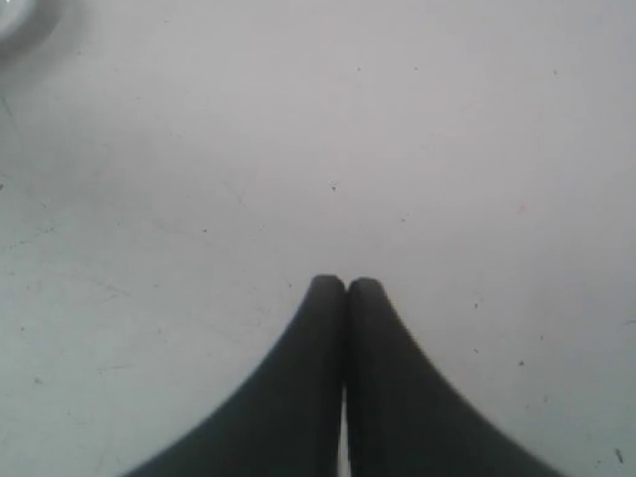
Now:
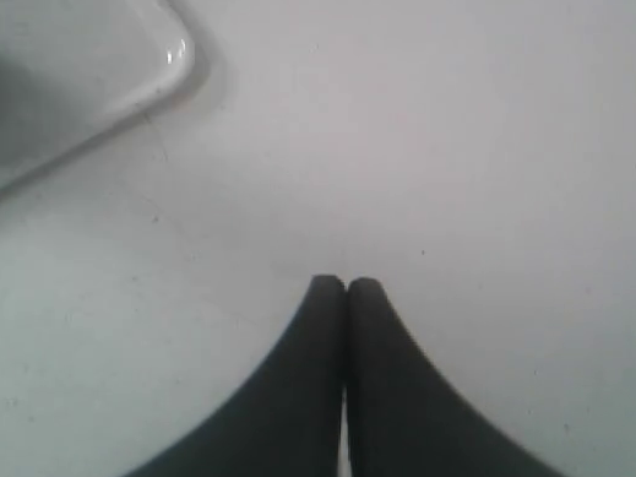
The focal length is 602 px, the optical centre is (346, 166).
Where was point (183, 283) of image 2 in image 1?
[43, 259]
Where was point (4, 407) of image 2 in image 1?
out of view
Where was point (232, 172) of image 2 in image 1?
[97, 121]
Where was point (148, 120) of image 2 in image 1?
out of view
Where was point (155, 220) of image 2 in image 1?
[1, 188]
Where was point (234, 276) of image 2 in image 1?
[111, 241]
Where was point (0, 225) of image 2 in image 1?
out of view
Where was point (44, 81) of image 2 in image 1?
out of view
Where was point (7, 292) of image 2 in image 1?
out of view
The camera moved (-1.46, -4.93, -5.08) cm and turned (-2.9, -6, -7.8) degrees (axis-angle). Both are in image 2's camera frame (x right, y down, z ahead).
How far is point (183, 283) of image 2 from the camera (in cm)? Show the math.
In image 1: (43, 259)
Lens distortion: small
Corrected for the turn = (43, 259) rotated by (2.9, 6, 7.8) degrees = (112, 189)
Parallax in y = 189 - 283 = -94 px
Pixels from centre = 189 - 166 = 23 px
Depth = (focal length × move down - pixels from centre × move ahead) / parallax = (602 × (-4.93) - 23 × (-5.08)) / (-94) = (-2967.86 - (-116.84)) / (-94) = -2851.02 / (-94) = 30.3 cm
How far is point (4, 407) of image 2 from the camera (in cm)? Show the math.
In image 1: out of view, so can't triangulate
Depth ≈ 27.8 cm
